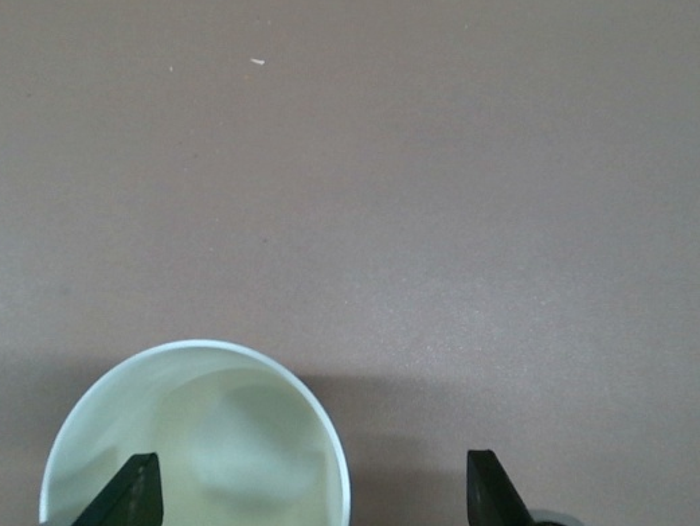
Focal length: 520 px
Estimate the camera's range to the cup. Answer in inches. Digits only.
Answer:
7.8
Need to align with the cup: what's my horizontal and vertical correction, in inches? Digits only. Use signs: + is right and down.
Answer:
-1.0, 0.8
